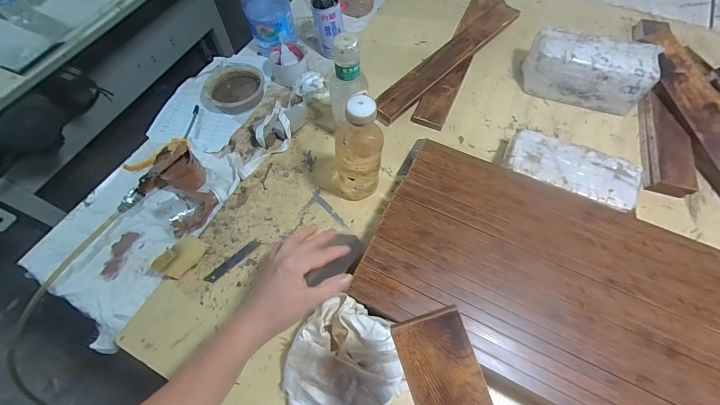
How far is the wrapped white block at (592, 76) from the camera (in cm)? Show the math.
Opposite edges: (523, 61), (656, 82)
True span: about 27.1 cm
Span in pixels = sqrt((656 - 523)^2 + (82 - 61)^2) = 135 px
Focal length: about 340 px
Distance = focal length * true span / span in pixels = 340 * 27.1 / 135 = 68.3 cm
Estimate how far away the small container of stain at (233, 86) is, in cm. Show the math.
Opposite edges: (201, 91), (264, 91)
True span: about 13.7 cm
Span in pixels = 264 - 201 = 63 px
Distance = focal length * true span / span in pixels = 340 * 13.7 / 63 = 73.9 cm
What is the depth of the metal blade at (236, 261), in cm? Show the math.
Opposite edges: (207, 281), (259, 241)
True span: about 10.7 cm
Span in pixels = sqrt((259 - 207)^2 + (281 - 241)^2) = 66 px
Distance = focal length * true span / span in pixels = 340 * 10.7 / 66 = 55.1 cm
